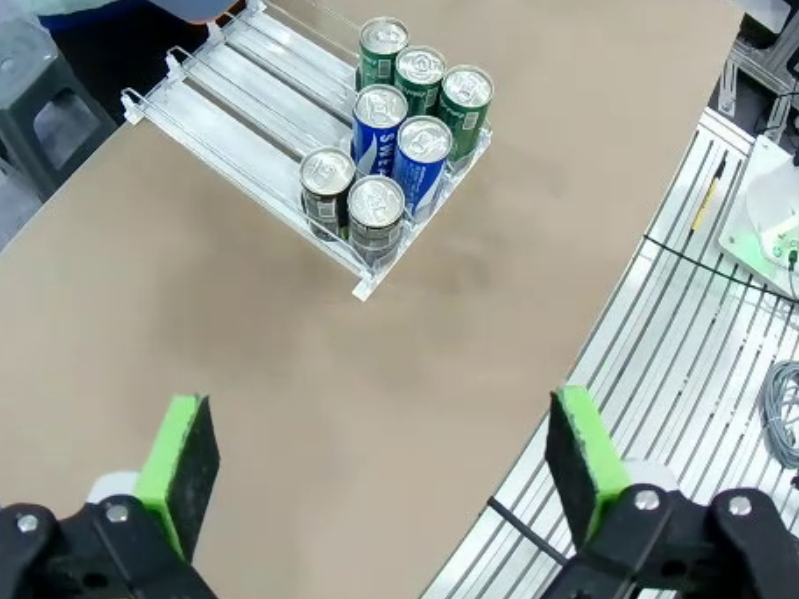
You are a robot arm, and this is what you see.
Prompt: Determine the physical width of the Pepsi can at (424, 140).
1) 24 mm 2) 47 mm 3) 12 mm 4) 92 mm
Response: 2)

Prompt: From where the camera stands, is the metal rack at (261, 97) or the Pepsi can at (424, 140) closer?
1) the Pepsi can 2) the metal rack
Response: 1)

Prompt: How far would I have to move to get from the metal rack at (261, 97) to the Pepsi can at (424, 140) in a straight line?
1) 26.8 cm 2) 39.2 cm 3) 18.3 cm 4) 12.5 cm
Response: 1)

